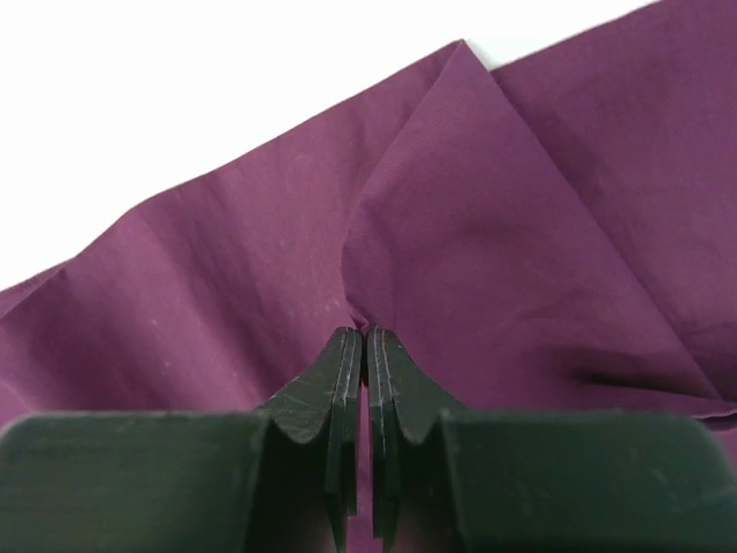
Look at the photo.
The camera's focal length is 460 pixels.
> How far does the wrap @ [484, 206] lie from the point of view of this shot? Give it in cm.
18.3 centimetres
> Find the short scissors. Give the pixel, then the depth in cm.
Not in this picture
